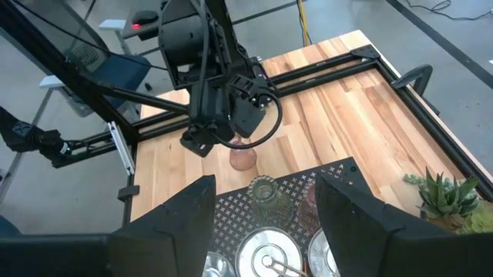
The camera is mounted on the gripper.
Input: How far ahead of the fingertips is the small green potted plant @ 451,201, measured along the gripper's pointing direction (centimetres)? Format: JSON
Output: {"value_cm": 22.0}
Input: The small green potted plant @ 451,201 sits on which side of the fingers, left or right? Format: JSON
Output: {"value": "right"}
